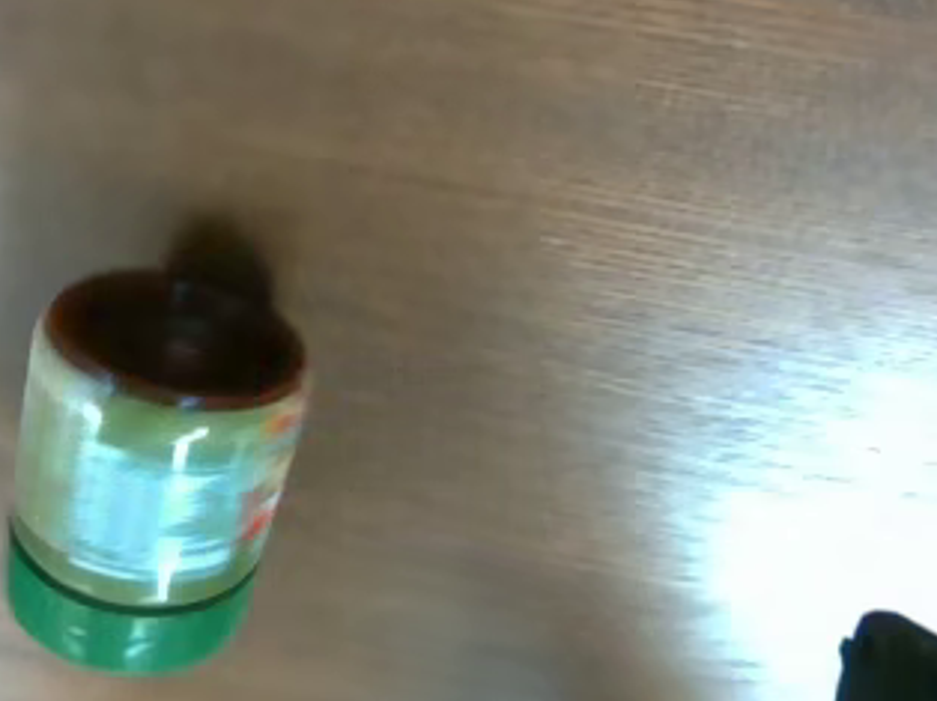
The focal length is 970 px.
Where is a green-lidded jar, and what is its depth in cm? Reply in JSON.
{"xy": [159, 428], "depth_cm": 20.3}
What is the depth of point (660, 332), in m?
0.25
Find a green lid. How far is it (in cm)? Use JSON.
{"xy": [114, 639], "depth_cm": 22.5}
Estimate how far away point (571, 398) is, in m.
0.26
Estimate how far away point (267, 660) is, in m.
0.32
